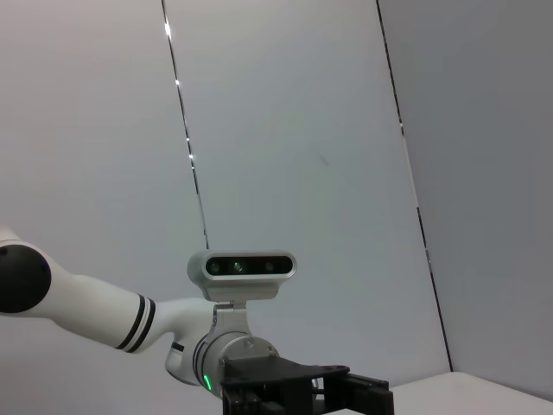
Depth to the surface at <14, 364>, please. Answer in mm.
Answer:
about 757 mm
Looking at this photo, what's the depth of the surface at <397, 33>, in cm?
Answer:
about 98.2 cm
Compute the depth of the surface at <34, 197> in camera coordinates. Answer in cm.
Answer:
about 79.3 cm
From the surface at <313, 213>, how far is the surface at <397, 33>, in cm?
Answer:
about 37.5 cm
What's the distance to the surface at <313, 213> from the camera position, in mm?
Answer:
about 935 mm
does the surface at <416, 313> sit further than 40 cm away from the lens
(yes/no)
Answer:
yes
